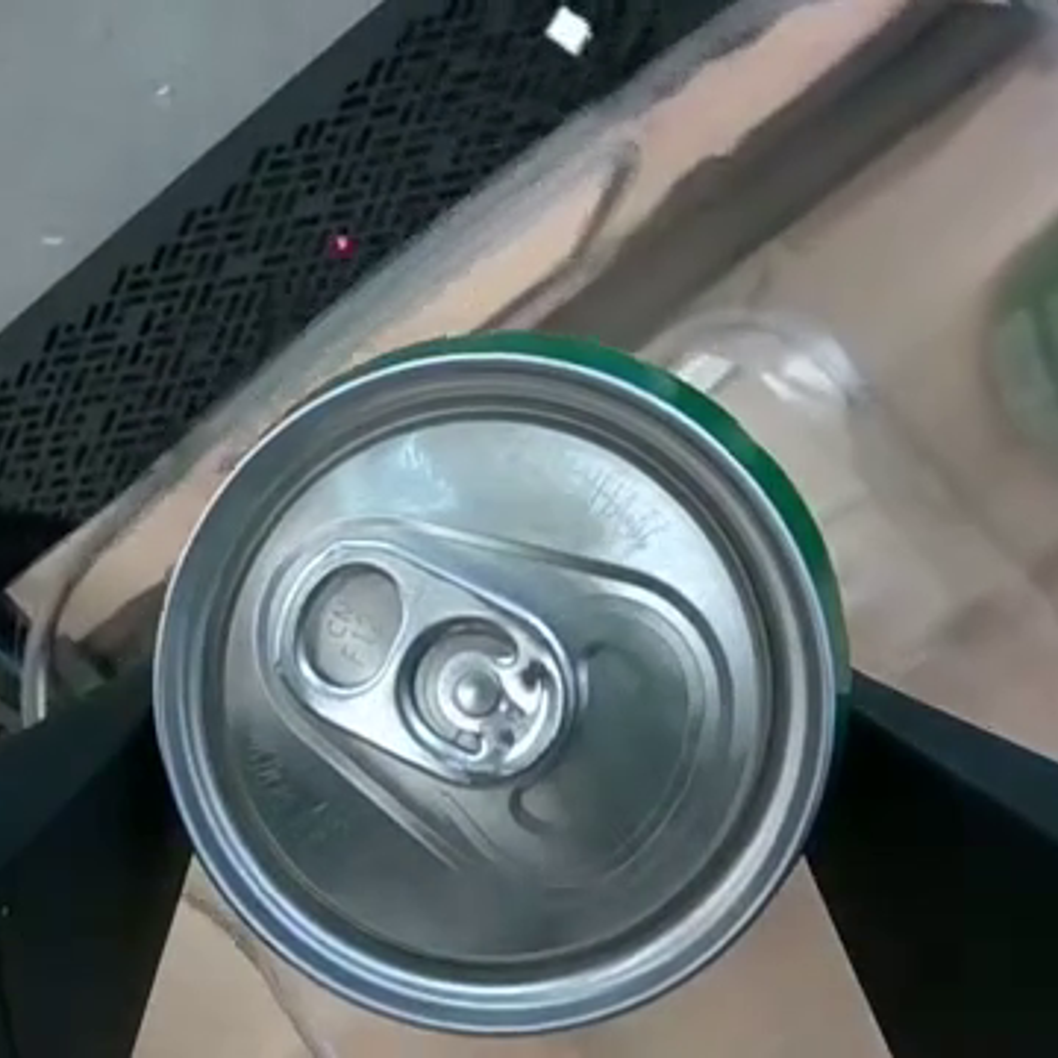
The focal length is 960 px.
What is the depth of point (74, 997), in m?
0.072
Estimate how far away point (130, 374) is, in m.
0.577
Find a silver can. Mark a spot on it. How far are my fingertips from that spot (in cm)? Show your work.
Where the fingertips would meet: at (497, 704), depth ≈ 11.0 cm
Silver can: at (501, 633), depth ≈ 7.7 cm
Ahead = object depth - fingertip depth = 7.7 - 11.0 = -3.3 cm
Right of the fingertips ≈ -0.3 cm
Down from the fingertips ≈ -1.1 cm
Total distance = √(ahead² + right² + down²) = √((-3.3)² + (-0.3)² + (-1.1)²) = 3.5 cm
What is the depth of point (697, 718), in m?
0.076
